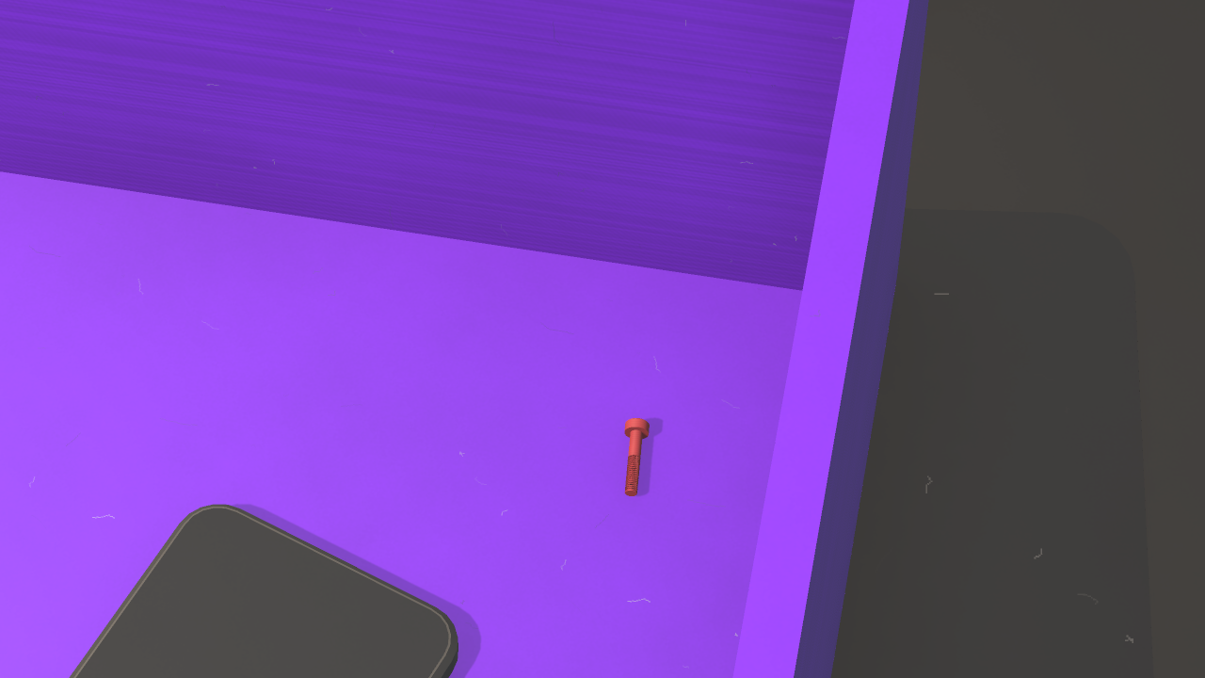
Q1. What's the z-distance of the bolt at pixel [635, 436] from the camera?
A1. About 92.2 centimetres

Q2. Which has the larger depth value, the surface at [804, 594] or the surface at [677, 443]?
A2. The surface at [677, 443]

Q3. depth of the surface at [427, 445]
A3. About 92.6 centimetres

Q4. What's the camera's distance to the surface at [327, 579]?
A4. About 89.7 centimetres

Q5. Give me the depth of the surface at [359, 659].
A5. About 88.6 centimetres

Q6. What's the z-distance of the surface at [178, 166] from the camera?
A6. About 95.2 centimetres

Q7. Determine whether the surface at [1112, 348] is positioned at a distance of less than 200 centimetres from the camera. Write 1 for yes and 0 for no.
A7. 1

